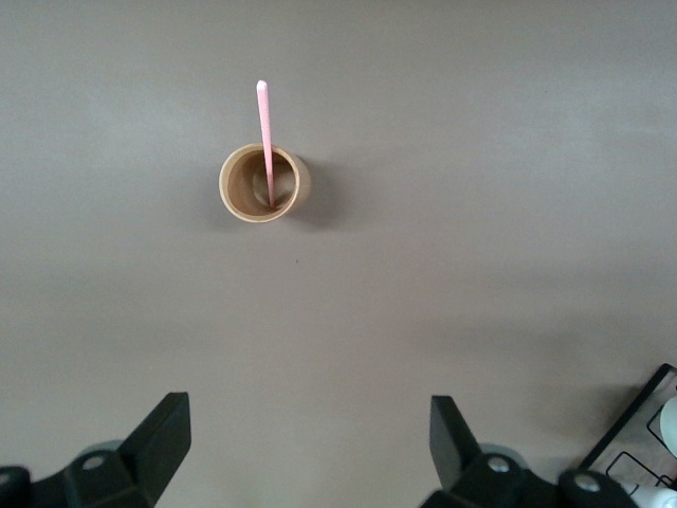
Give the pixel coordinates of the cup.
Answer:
(263, 183)

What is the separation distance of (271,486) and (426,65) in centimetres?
64.9

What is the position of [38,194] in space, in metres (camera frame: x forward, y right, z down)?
(0.557, -0.416, -0.084)

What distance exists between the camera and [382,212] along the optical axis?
0.546 metres

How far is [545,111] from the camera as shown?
51.4cm

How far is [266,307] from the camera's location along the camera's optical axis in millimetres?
579

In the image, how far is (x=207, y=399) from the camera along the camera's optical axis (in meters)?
0.610

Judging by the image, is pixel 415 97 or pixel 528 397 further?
pixel 528 397

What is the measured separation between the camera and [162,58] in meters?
0.517

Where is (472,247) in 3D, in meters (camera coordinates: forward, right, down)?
(0.552, 0.177, -0.012)

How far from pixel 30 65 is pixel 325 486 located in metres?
0.721

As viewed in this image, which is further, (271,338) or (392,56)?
(271,338)

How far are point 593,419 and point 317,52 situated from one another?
0.642 meters

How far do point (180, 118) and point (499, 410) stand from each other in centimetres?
60.4

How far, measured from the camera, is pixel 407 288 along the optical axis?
22.28 inches

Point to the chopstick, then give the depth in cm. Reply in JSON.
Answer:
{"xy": [263, 127], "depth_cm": 37.0}

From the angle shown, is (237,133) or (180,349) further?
(180,349)

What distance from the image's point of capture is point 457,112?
518 mm

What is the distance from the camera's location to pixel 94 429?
627 mm
